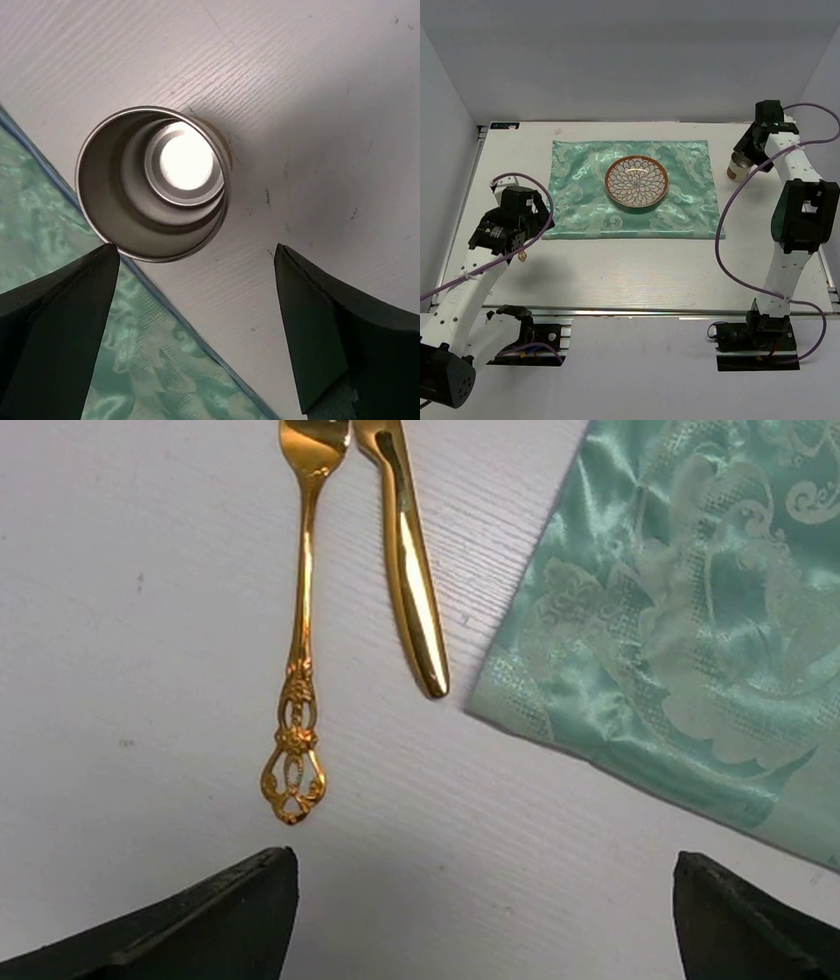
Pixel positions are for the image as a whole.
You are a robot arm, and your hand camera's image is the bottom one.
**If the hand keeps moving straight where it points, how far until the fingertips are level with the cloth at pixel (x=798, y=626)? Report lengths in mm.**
Approximately 158 millimetres.

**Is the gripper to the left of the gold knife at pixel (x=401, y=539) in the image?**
No.

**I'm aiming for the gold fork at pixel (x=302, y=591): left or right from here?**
Left.

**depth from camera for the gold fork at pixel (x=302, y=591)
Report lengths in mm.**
Approximately 270 millimetres.

